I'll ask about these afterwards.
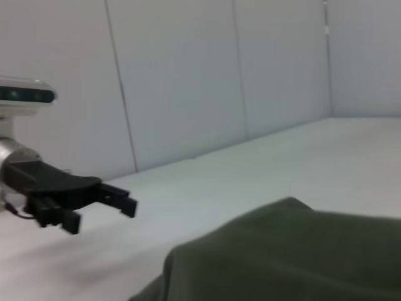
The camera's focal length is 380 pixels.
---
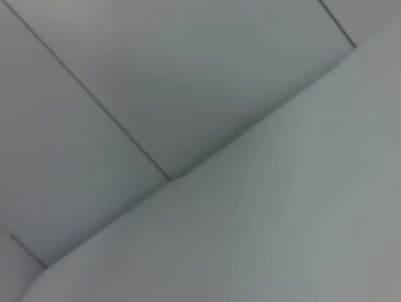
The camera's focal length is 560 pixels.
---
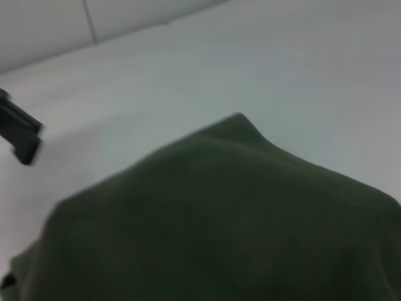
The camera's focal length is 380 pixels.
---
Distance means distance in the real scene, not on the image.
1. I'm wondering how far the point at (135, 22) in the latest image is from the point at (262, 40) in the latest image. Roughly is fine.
That's roughly 14 inches.
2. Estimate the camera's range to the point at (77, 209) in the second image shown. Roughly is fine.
Depth: 45 inches.
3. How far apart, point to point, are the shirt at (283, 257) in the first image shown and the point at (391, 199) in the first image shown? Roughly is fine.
Best guess: 13 inches.
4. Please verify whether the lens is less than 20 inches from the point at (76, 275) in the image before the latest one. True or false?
False
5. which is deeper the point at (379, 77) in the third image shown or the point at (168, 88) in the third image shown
The point at (168, 88) in the third image shown, it's more distant.
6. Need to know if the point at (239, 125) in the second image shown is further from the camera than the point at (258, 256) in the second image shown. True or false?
True
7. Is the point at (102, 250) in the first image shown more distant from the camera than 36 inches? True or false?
False
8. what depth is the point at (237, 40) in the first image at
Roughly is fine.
That's 46 inches.
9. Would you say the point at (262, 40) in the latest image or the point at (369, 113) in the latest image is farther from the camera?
Probably the point at (262, 40) in the latest image.
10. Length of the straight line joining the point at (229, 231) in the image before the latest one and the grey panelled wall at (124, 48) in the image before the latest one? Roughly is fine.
16 inches or so.
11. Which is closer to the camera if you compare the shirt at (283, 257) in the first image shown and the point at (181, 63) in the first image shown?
Looks like the shirt at (283, 257) in the first image shown.
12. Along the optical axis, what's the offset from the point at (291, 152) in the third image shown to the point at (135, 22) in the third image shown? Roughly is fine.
20 inches, approximately.
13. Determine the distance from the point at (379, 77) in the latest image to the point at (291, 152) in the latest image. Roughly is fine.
I'd say 8 inches.
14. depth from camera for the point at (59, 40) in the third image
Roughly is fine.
33 inches from the camera.
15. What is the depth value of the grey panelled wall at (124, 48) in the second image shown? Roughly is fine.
Estimated at 37 inches.
